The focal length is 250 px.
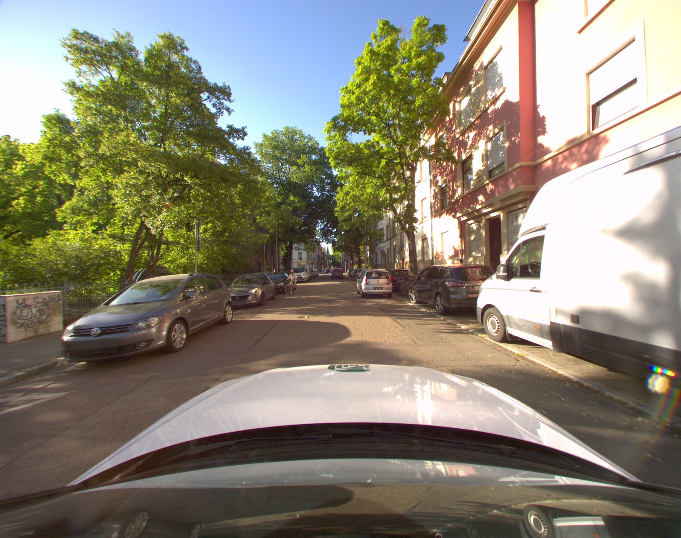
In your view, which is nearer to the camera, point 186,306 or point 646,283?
point 646,283

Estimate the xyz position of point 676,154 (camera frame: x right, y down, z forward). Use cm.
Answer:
(306, -103, 235)

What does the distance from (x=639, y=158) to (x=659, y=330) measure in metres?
1.76

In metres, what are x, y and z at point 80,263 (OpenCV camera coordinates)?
(-10.63, -0.18, 10.21)

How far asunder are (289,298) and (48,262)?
9197mm

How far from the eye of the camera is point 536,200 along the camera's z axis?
405cm

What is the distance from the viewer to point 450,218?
613 inches

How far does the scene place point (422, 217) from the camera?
2081cm

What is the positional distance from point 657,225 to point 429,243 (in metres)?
17.0

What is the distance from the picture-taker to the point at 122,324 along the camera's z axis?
174 inches

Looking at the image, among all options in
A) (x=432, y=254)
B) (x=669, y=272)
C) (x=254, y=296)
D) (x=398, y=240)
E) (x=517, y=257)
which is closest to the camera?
(x=669, y=272)

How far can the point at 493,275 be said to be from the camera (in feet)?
17.6

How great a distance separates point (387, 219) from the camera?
33273 millimetres

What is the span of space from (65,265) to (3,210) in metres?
23.4

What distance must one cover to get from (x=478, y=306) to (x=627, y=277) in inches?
127

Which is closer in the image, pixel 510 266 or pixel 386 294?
pixel 510 266

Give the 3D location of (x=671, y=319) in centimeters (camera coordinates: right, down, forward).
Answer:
(314, 49, 245)

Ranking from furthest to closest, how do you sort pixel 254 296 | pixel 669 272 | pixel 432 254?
1. pixel 432 254
2. pixel 254 296
3. pixel 669 272

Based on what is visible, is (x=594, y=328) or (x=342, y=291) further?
(x=342, y=291)

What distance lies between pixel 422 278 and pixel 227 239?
13.7m

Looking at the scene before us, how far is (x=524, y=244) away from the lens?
4.52 m

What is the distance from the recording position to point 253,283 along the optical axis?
1161 cm

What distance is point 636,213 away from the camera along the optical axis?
2.69 metres
